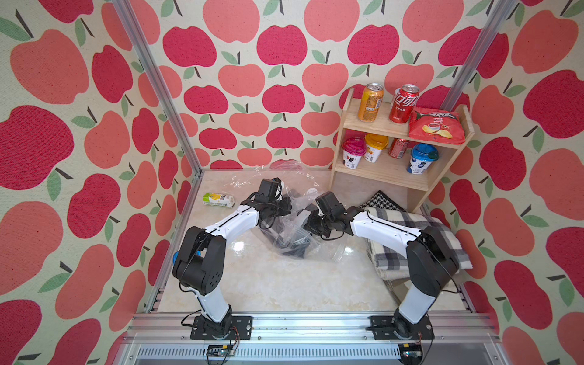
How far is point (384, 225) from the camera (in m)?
0.57
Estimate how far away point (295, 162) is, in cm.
123.4
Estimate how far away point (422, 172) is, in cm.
90.8
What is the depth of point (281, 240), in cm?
84.7
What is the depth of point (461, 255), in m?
0.83
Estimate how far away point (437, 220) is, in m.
0.97
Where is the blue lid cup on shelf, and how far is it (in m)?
(422, 154), 0.838 m
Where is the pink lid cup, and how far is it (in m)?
(353, 148), 0.868 m
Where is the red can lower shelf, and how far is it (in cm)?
(397, 148), 93.0 cm
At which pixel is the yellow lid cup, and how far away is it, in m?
(375, 143), 0.895 m
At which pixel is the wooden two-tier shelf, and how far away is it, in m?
(411, 154), 0.865 m
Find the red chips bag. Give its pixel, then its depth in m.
(450, 128), 0.701 m
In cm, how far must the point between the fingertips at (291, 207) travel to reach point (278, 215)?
10.3
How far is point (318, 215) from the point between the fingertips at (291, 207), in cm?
14.6
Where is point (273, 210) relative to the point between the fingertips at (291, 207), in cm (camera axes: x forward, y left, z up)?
-14.1, 6.2, -0.1
